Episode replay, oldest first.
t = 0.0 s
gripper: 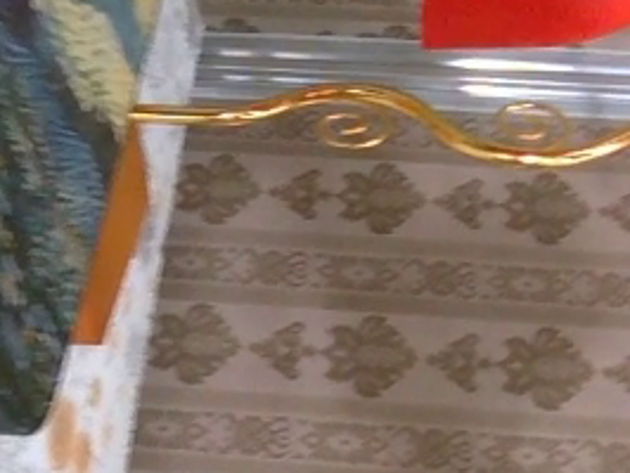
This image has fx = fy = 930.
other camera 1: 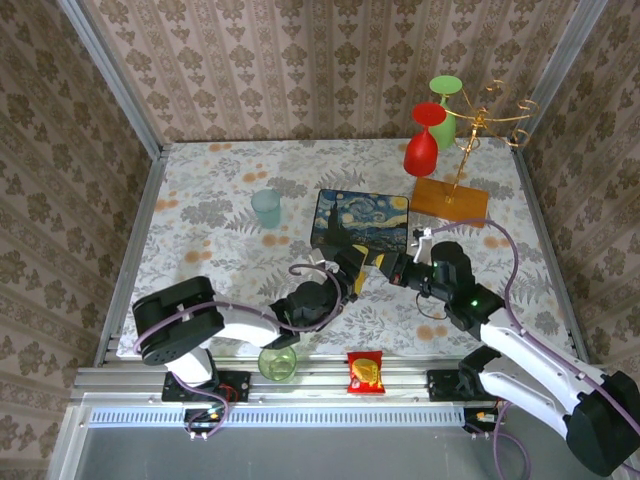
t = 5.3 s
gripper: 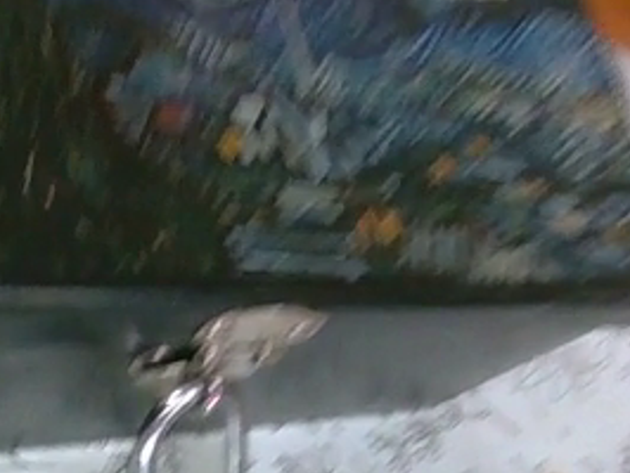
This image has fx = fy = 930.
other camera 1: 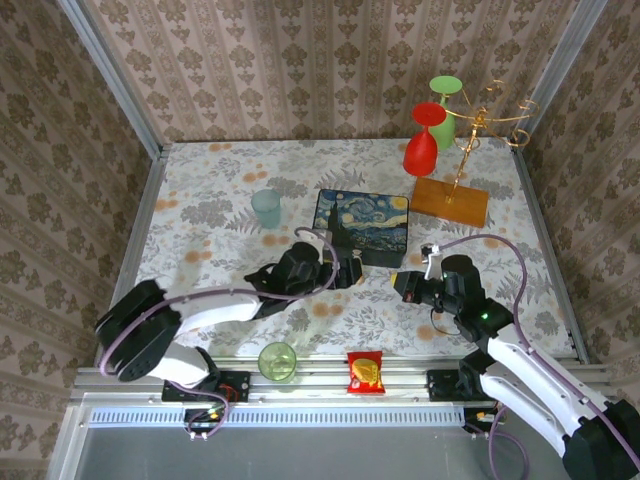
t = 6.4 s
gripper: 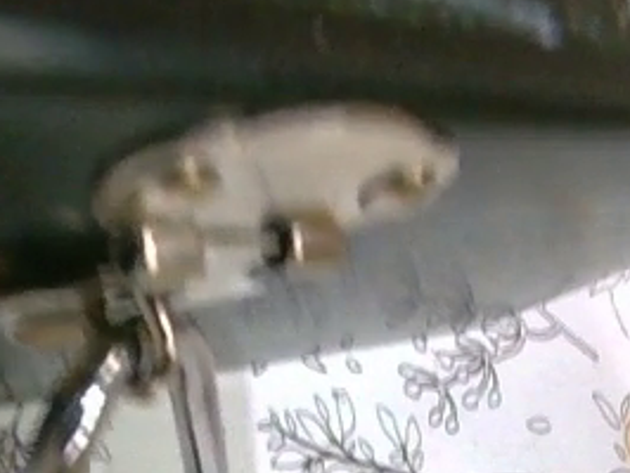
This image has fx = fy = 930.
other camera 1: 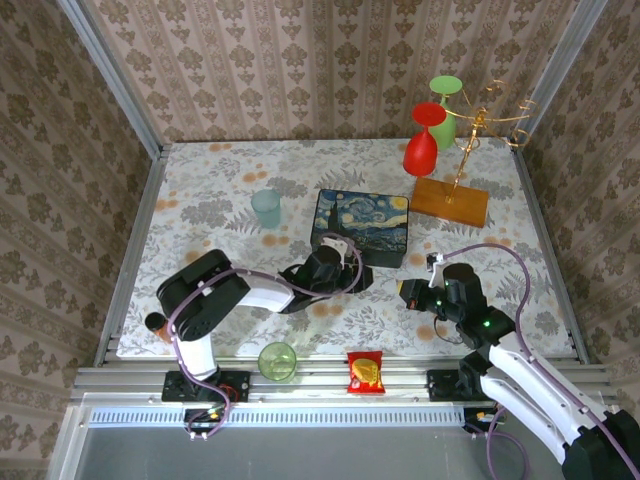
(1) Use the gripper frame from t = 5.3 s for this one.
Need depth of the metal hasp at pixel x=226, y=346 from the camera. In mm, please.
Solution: Its depth is about 147 mm.
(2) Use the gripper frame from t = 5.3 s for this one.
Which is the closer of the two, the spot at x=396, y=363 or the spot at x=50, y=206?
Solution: The spot at x=50, y=206, it seems.
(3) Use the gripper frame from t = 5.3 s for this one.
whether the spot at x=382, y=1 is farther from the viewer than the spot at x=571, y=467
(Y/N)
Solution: N
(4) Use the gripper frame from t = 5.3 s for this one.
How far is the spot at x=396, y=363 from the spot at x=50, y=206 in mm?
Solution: Roughly 94 mm.
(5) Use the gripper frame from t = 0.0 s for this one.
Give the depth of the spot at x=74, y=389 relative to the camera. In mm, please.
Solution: Looks like 495 mm.
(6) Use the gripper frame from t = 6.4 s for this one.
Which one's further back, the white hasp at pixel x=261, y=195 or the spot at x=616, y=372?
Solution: The spot at x=616, y=372 is deeper.
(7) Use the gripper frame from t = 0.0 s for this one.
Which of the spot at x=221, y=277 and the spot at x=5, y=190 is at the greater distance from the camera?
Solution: The spot at x=221, y=277 lies farther out.
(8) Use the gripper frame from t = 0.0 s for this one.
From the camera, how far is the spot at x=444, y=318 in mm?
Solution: It's about 719 mm away.
